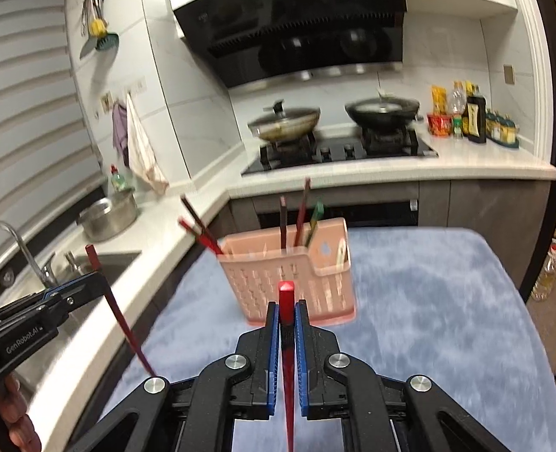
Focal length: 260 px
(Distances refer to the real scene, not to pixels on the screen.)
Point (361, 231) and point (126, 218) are 31.1 inches apart.
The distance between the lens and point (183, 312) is 19.3 inches.
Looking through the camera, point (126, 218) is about 33.3 inches away.
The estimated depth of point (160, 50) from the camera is 29.8 inches.
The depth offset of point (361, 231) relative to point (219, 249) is 8.9 inches.
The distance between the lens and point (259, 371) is 2.9 inches.
